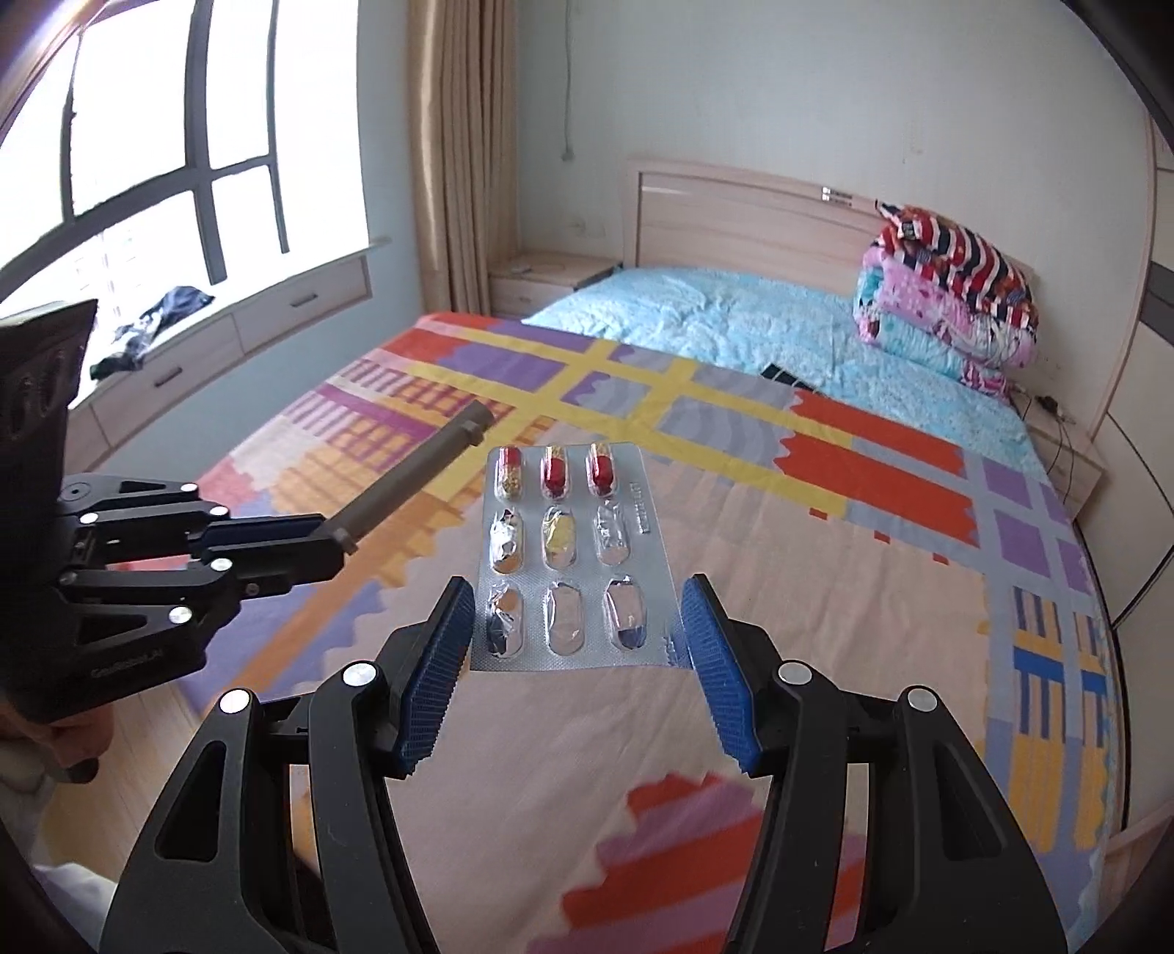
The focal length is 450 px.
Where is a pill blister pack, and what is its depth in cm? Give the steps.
Pixel: (572, 581)
Edge pixels: (480, 558), (664, 553)
Size in the image = sqrt((664 - 480)^2 + (558 - 553)^2) = 184 px
Actual size: about 5.7 cm
Depth = focal length * actual size / size in the image = 450 * 5.7 / 184 = 13.9 cm
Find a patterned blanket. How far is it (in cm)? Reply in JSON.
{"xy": [580, 809], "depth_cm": 15.5}
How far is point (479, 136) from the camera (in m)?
1.41
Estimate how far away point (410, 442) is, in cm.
34.6
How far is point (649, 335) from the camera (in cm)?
114.9
